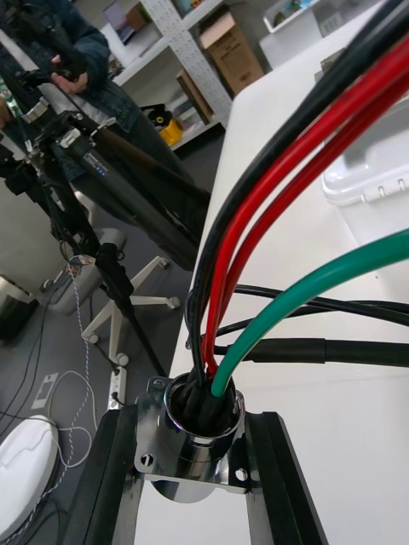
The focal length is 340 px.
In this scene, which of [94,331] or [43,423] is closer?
[43,423]

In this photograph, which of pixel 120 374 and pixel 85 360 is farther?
pixel 85 360

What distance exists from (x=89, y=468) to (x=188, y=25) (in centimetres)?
272.8

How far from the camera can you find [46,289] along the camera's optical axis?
152.0cm

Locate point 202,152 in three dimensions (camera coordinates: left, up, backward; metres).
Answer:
(-0.006, 0.951, -2.678)

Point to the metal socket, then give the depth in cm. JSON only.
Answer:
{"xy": [189, 434], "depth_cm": 8.9}

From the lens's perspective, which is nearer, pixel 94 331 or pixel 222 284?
pixel 222 284

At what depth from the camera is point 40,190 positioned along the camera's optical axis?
25.66 inches

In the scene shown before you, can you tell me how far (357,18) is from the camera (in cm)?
79.1

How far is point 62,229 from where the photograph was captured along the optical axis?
0.68 m

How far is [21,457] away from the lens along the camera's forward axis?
1568 millimetres

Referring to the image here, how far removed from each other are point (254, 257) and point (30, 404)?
1.99 meters

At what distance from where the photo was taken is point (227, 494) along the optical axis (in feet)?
0.98

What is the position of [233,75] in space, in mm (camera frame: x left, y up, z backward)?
(-236, 1440, -2434)

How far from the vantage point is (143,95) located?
283.8 centimetres

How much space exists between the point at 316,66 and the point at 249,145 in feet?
0.86

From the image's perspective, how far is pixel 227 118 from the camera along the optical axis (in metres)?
2.63

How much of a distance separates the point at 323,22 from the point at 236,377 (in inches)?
107.87
